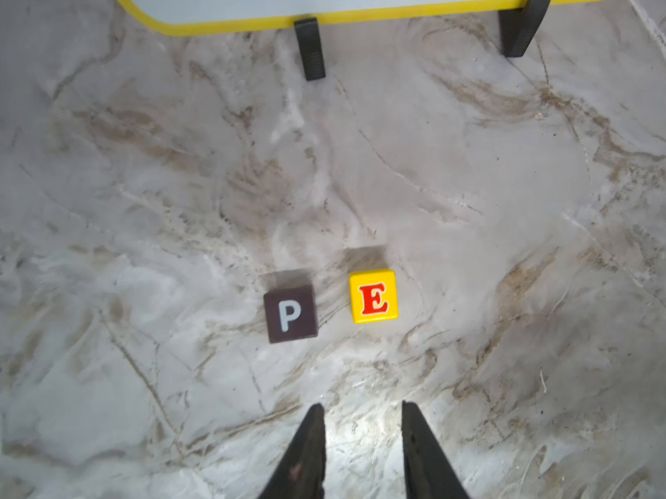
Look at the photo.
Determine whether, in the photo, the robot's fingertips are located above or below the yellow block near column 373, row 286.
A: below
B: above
A: below
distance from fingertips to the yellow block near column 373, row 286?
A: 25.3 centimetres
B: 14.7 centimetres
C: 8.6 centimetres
C: 8.6 centimetres
